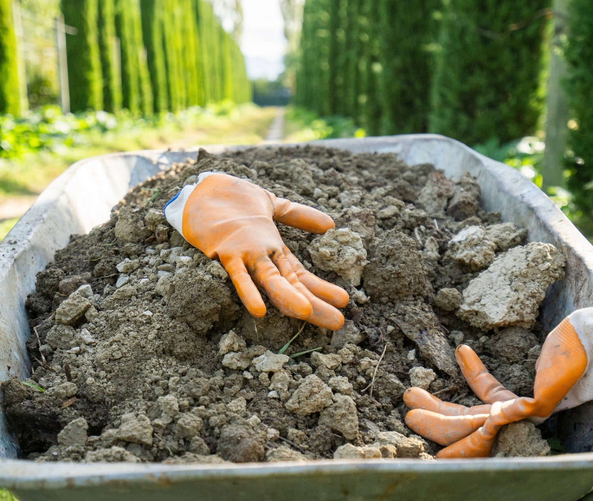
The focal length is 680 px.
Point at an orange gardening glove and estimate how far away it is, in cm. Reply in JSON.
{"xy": [257, 245], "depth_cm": 59.0}
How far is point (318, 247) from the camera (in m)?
0.645
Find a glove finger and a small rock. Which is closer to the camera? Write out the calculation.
Glove finger: pixel (439, 404), depth: about 55.2 cm
Small rock: pixel (512, 287), depth: about 61.9 cm
Depths: 55.2 < 61.9
Closer to the camera: glove finger
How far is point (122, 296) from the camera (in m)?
0.626
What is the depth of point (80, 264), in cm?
69.4
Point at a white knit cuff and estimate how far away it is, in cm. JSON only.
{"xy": [180, 203], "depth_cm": 65.4}
